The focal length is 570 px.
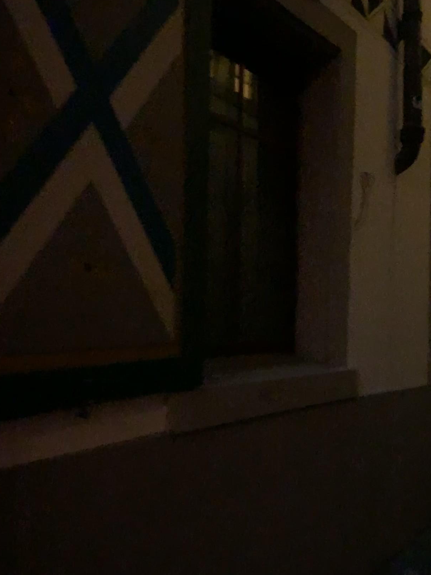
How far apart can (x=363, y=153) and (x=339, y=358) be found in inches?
42.4

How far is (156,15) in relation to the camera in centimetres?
169

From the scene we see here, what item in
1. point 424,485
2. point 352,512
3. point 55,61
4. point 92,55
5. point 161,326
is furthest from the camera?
point 424,485

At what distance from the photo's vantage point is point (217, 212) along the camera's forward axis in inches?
92.4

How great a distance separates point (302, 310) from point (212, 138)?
0.92 m

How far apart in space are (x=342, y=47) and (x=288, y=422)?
5.86 ft

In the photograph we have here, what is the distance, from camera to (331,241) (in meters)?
2.69

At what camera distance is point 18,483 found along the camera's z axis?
4.48ft

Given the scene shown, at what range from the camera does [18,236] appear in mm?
1341

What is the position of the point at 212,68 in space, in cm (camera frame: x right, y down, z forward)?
(-2, -104, 267)

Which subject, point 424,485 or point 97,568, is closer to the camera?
point 97,568

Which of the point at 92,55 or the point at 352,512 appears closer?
the point at 92,55

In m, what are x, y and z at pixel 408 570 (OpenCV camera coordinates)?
(0.96, 1.41, 2.84)

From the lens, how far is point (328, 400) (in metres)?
2.56

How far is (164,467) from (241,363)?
664mm

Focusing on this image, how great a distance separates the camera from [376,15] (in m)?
3.02

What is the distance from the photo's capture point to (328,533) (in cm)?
254

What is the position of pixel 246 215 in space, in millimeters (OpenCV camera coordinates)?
(141, -328, 2554)

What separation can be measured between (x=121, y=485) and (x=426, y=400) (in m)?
2.51

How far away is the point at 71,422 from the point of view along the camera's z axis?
150 centimetres

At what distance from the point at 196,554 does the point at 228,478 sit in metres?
0.27

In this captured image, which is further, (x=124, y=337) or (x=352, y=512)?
(x=352, y=512)

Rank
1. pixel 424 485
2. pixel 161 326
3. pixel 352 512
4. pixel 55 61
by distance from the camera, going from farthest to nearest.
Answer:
pixel 424 485 → pixel 352 512 → pixel 161 326 → pixel 55 61
